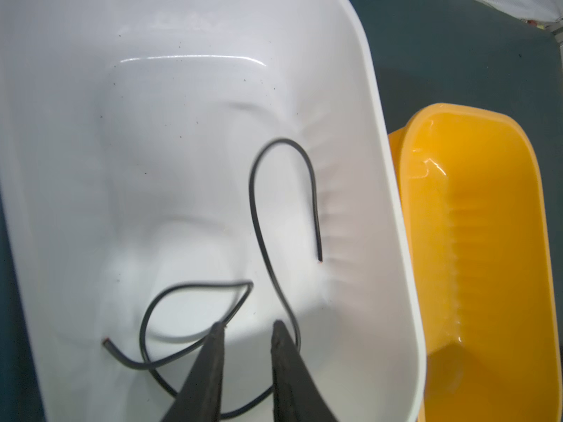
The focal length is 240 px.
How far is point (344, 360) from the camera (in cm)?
15.4
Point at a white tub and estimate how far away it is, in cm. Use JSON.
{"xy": [140, 97], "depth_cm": 14.4}
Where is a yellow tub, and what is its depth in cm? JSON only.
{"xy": [463, 157], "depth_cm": 22.0}
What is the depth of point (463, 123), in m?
0.175
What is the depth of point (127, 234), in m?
0.138
